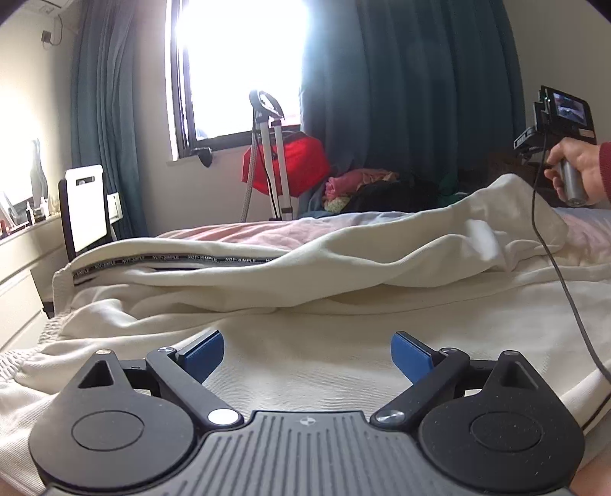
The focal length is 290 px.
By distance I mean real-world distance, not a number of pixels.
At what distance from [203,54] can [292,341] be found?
197.3cm

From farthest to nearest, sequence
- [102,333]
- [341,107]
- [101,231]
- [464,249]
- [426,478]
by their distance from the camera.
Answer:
[341,107] → [101,231] → [464,249] → [102,333] → [426,478]

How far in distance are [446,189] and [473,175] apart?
603 millimetres

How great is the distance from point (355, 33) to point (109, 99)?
1.561m

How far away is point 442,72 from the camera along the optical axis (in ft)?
4.309

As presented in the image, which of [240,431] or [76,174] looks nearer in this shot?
[240,431]

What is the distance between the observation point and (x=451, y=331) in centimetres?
24.1

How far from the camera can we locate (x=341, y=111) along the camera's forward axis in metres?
1.402

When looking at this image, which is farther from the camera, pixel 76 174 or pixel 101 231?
pixel 101 231

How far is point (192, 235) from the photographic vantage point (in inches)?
21.07

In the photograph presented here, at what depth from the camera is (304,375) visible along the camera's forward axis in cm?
20.4

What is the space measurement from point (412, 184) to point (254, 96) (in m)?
0.734

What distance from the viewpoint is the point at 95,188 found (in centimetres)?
103.1

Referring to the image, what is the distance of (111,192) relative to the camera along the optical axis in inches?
56.16

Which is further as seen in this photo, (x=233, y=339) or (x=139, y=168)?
(x=139, y=168)

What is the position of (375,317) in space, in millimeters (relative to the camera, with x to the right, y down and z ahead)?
(66, 55, 274)

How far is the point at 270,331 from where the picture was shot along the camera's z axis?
0.259 m

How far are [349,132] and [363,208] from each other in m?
0.602

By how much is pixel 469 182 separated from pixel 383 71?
87.8 cm

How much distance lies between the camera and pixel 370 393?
0.180 m

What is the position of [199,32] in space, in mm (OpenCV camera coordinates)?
(-743, -1553, 1325)

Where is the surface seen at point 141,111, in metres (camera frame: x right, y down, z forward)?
(-1.080, -0.979, 1.400)

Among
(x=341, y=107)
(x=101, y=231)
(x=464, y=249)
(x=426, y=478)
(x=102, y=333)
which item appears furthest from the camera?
(x=341, y=107)
